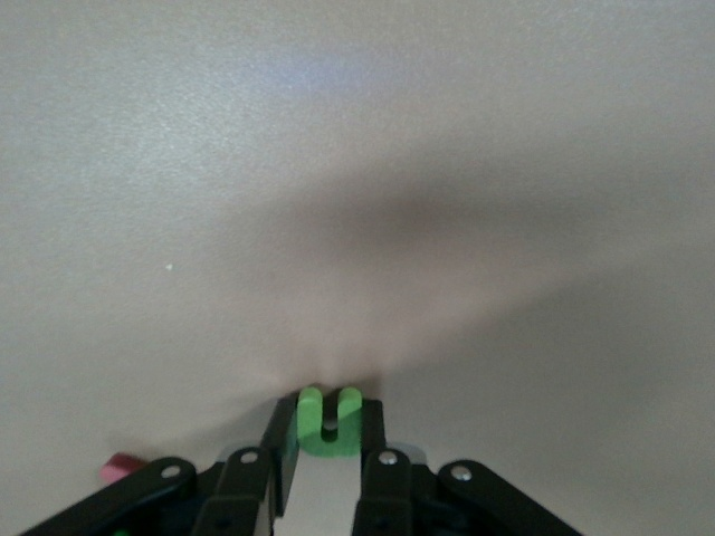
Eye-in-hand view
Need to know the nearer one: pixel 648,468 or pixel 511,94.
Looking at pixel 648,468 and pixel 511,94, what sits nearer the lens is pixel 511,94.
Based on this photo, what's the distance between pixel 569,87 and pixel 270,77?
The distance from pixel 569,87 to pixel 270,77 is 96 mm.
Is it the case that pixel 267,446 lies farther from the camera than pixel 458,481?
yes
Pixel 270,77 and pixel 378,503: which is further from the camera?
In terms of distance to the camera, between pixel 270,77 and pixel 378,503 the larger belongs to pixel 270,77.
